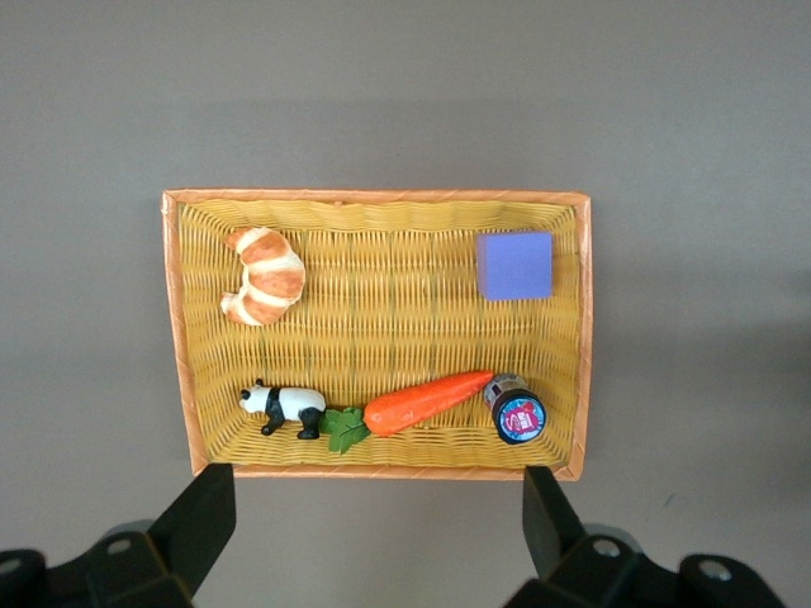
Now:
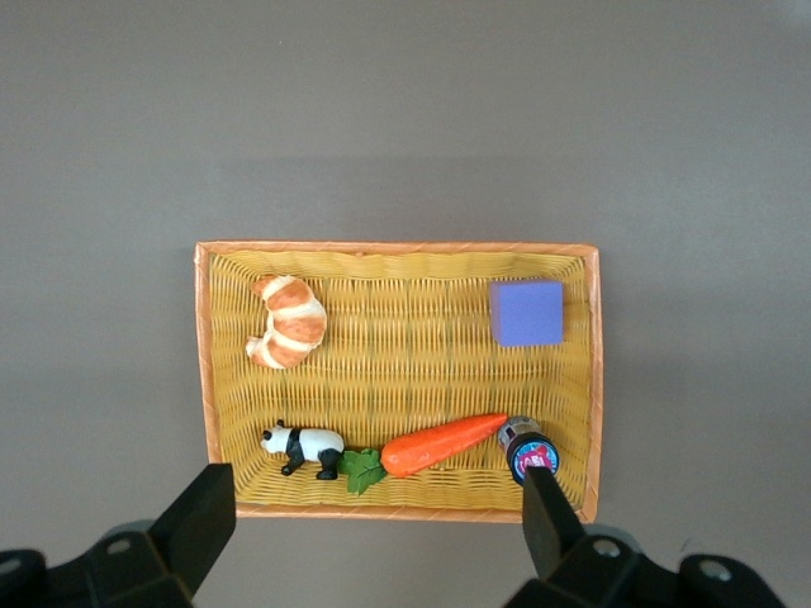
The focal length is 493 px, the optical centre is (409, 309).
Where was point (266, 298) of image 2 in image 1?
[241, 251]
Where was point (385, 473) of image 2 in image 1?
[368, 432]
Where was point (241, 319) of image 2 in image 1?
[215, 274]
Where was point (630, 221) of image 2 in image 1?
[624, 169]
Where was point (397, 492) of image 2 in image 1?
[380, 450]
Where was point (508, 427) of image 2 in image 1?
[494, 384]
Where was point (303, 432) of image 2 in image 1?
[283, 391]
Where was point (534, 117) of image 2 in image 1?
[525, 55]
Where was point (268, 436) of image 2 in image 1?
[246, 395]
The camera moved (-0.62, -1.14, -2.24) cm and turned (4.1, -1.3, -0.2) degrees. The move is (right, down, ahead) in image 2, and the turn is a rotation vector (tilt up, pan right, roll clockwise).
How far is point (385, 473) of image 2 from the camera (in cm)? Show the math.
Same point in image 1: (368, 432)
Lens distortion: small
With the camera's turn undone = (368, 432) rotated by (-4.1, 1.3, 0.2) degrees = (378, 470)
Disparity in x = 378 - 385 = -7 px, too small to triangulate
Depth ≈ 53.4 cm
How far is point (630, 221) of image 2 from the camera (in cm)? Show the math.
Same point in image 1: (624, 169)
Lens distortion: small
With the camera's turn undone = (624, 169) rotated by (-4.1, 1.3, 0.2) degrees = (634, 206)
Disparity in y = 206 - 221 = -15 px
Pixels from centre = 206 - 309 = -103 px
Depth = (focal length · move down - pixels from centre · move ahead) / disparity = (493 · (-1.14) - (-103) · (-2.24)) / (-15) = (-562.02 - 230.72) / (-15) = -792.74 / (-15) = 52.8 cm
